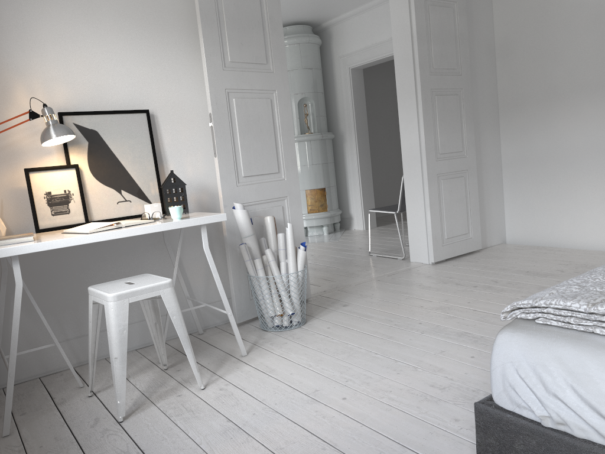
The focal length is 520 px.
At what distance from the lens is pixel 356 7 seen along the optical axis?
640 cm

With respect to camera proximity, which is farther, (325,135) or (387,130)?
(387,130)

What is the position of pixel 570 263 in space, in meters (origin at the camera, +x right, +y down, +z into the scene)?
(2.08, 0.30, 4.06)

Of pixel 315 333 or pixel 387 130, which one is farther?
pixel 387 130

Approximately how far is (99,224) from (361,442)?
5.04 ft

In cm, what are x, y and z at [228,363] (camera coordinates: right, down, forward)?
(-39, 72, 273)

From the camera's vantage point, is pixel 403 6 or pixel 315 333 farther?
pixel 403 6

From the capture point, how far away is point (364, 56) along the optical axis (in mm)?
6551

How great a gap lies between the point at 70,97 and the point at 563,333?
2.66 meters

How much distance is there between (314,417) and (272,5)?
8.68 ft

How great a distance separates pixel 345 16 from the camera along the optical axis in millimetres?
6621

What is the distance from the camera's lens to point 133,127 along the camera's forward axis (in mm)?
3009

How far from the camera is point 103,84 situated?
9.70ft

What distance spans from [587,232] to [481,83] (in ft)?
5.35

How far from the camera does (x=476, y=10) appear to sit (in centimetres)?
480

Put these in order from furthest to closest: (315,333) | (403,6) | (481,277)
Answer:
(403,6) > (481,277) > (315,333)

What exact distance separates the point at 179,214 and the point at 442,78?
287 cm

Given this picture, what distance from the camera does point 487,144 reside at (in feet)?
16.3

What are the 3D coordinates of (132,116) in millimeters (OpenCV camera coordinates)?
(-975, -622, 3008)

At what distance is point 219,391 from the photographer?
2397mm

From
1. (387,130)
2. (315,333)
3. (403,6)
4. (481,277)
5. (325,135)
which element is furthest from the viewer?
(387,130)

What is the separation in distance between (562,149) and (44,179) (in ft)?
13.5

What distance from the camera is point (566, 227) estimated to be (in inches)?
184
